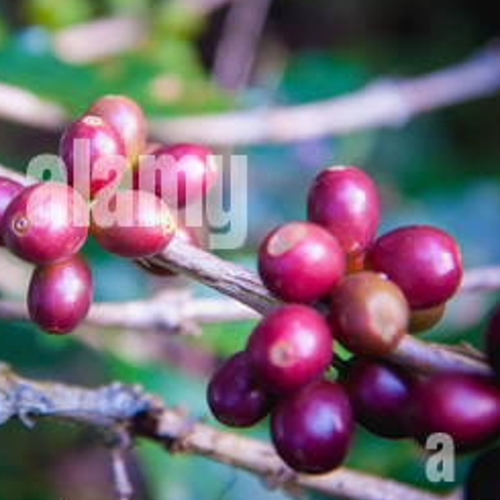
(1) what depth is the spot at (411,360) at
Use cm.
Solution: 13.6 cm
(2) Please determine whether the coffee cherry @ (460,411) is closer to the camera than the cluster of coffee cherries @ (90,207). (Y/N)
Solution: Y
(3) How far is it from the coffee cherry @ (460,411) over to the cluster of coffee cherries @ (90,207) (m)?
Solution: 0.067 m
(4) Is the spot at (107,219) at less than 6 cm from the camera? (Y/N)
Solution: N
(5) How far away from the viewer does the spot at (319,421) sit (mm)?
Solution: 129 mm
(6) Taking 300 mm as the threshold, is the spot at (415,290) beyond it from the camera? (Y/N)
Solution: N
